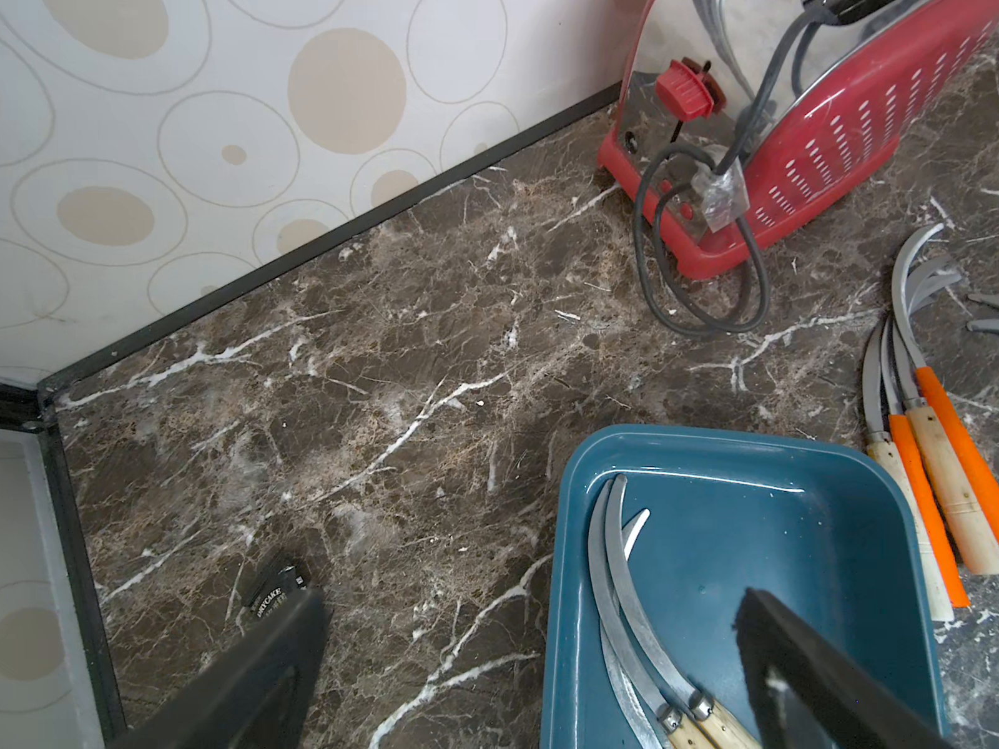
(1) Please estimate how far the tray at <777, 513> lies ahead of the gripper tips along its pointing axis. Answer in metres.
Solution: Approximately 0.207m
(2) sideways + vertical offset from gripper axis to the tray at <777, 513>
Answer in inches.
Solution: Right 8.3in / down 6.9in
